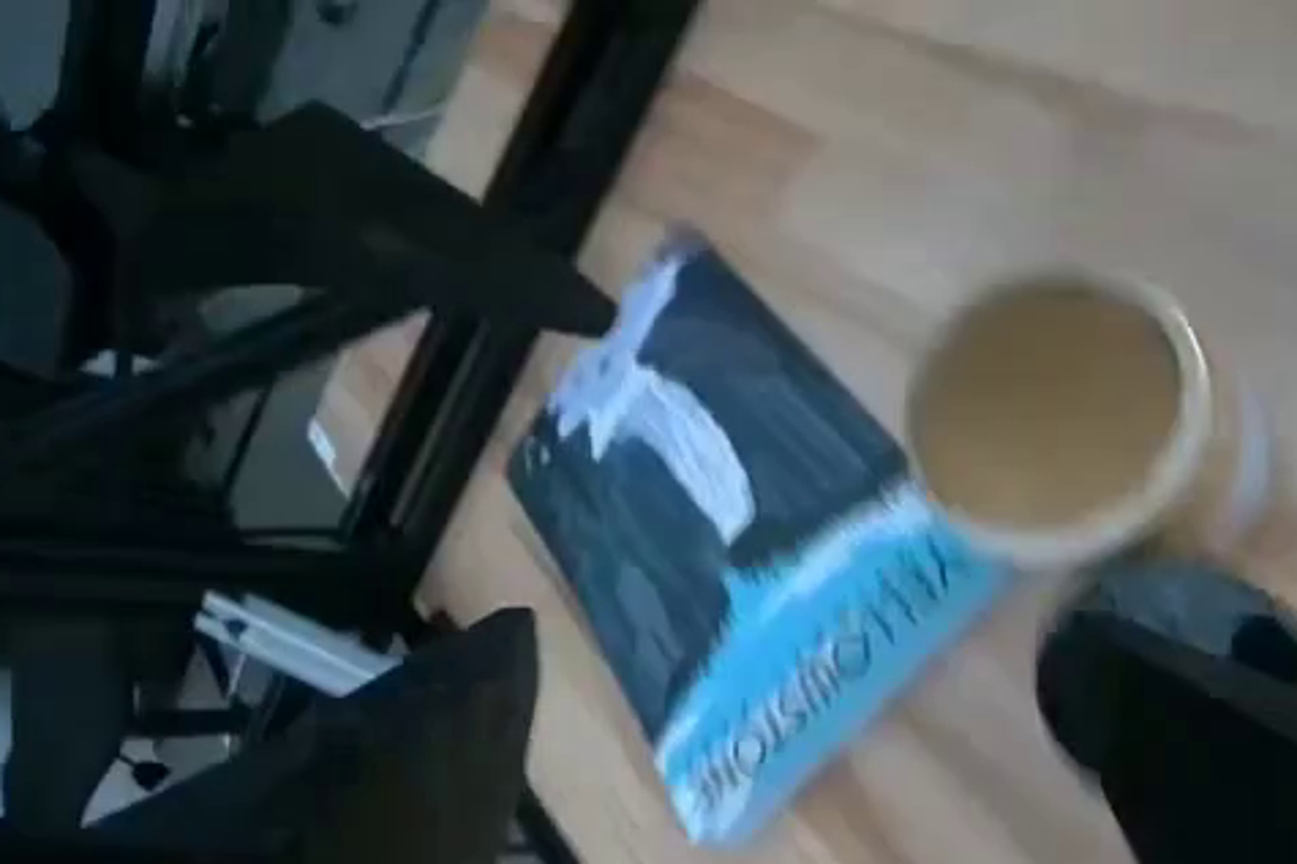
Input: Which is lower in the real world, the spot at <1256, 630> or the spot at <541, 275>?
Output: spot at <1256, 630>
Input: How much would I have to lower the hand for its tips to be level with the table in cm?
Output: 18.2
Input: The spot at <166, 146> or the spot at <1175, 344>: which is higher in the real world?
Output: spot at <166, 146>
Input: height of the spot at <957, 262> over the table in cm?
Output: 0.0
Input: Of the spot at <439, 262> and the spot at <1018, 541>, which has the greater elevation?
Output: spot at <439, 262>
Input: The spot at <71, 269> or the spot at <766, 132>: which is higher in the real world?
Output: spot at <71, 269>
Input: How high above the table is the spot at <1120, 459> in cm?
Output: 11.0
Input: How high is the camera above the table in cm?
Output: 27.4
